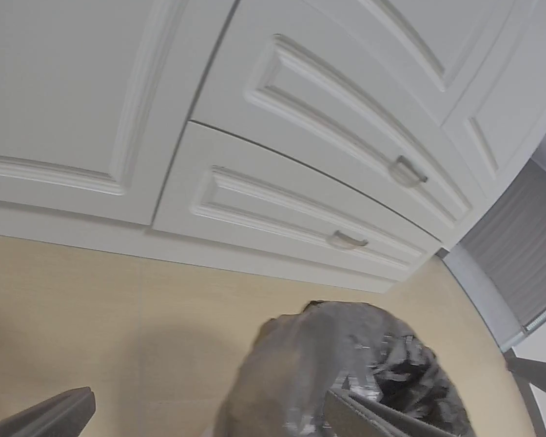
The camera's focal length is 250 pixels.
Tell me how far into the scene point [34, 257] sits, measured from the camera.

About 28.3 cm

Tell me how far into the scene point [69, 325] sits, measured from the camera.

About 24.7 cm

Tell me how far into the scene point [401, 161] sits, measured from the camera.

About 45.7 cm

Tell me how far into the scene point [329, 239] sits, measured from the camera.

About 54.6 cm

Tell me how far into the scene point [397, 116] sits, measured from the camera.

About 39.8 cm

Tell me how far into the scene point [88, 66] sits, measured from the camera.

About 21.3 cm

